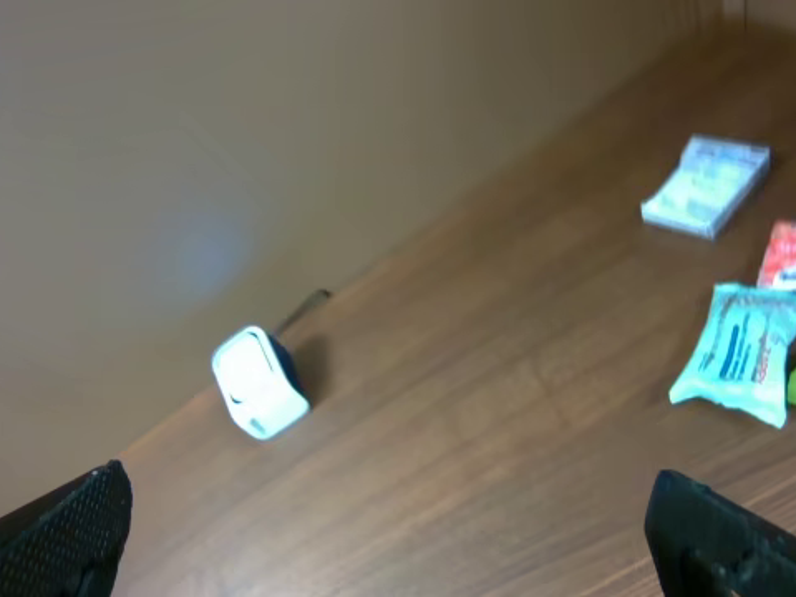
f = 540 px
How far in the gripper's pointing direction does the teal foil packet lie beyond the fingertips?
about 296mm
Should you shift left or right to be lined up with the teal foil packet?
right
